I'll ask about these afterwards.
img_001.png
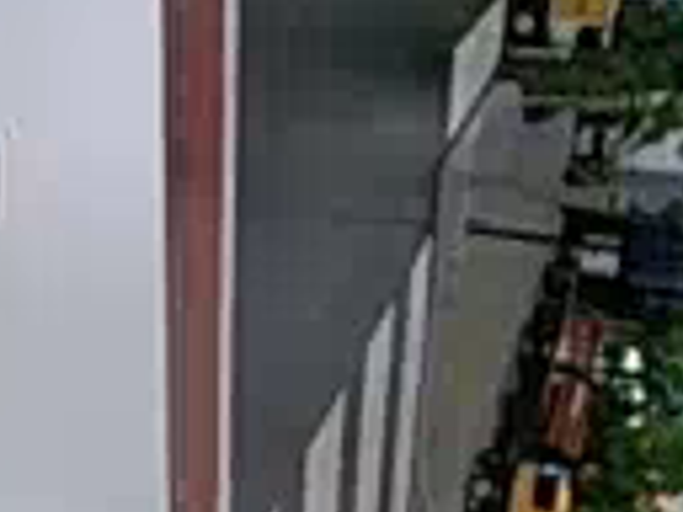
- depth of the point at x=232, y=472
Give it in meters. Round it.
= 3.8
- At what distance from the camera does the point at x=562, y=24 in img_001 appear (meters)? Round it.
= 8.7
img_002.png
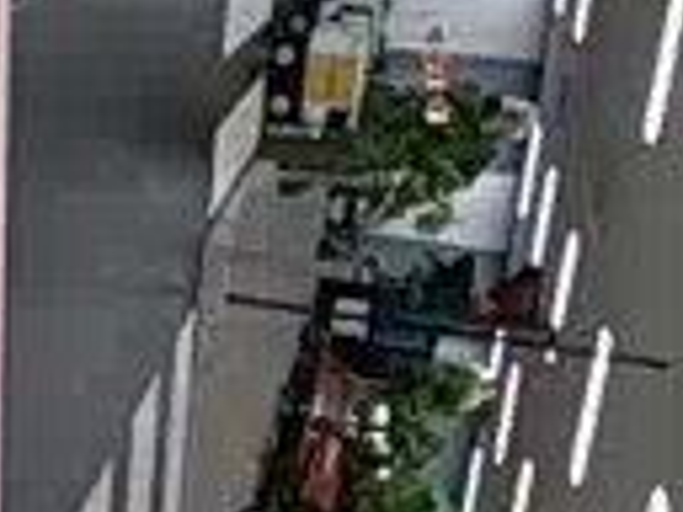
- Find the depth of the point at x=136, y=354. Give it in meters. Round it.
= 5.4
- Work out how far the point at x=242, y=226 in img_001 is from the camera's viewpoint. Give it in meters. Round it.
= 3.5
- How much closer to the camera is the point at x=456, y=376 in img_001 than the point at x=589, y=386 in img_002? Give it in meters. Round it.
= 1.3
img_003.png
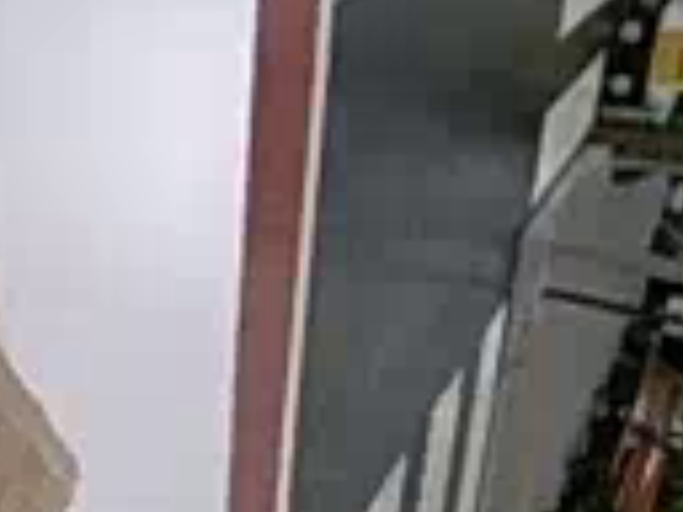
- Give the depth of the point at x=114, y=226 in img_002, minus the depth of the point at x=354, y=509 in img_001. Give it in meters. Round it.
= -1.0
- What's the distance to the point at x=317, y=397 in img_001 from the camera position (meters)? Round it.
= 4.7
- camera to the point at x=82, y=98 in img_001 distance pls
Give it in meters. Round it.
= 0.4
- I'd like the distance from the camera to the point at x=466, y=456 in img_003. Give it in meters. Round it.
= 6.6
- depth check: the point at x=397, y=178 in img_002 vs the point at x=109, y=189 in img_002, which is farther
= point at x=397, y=178 in img_002
